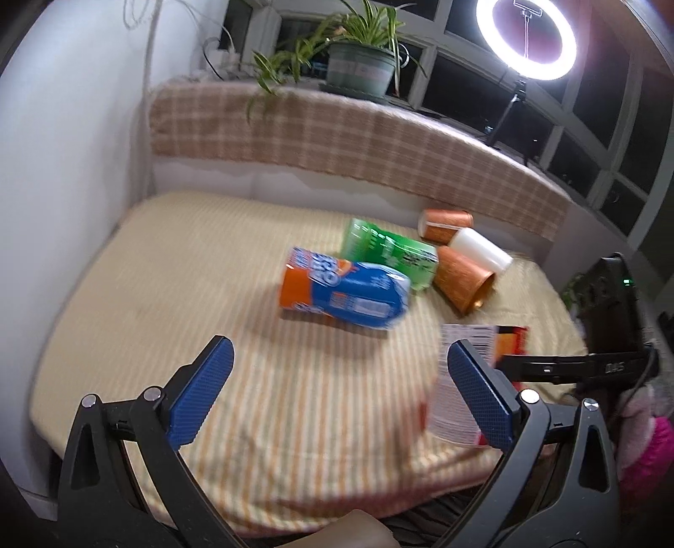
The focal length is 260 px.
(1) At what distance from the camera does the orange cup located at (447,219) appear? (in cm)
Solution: 41.6
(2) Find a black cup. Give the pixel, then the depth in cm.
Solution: not found
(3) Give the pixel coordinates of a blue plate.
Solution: no blue plate visible
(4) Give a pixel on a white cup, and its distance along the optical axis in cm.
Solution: (480,249), 35.0 centimeters
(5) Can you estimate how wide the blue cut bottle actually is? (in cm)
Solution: 5.8
